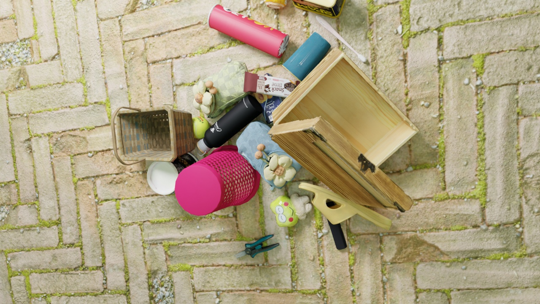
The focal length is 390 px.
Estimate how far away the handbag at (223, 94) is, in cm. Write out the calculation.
Edges: (193, 104), (247, 71)
Physical size ≈ 17.7 cm
Size in the image = √((247 − 193)² + (104 − 71)²) = 63 px
Depth = focal length × physical size ÷ size in the image = 390 × 17.7 ÷ 63 = 109.6 cm
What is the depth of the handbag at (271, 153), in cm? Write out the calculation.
Edges: (244, 128), (290, 181)
Physical size ≈ 18.8 cm
Size in the image = √((290 − 244)² + (181 − 128)²) = 70 px
Depth = focal length × physical size ÷ size in the image = 390 × 18.8 ÷ 70 = 104.7 cm
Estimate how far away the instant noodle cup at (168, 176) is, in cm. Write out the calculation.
Edges: (189, 152), (157, 193)
Physical size ≈ 15.4 cm
Size in the image = √((189 − 157)² + (193 − 152)²) = 52 px
Depth = focal length × physical size ÷ size in the image = 390 × 15.4 ÷ 52 = 115.5 cm
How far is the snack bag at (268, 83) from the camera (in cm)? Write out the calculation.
Edges: (244, 74), (299, 83)
Physical size ≈ 14.9 cm
Size in the image = √((299 − 244)² + (83 − 74)²) = 56 px
Depth = focal length × physical size ÷ size in the image = 390 × 14.9 ÷ 56 = 103.8 cm
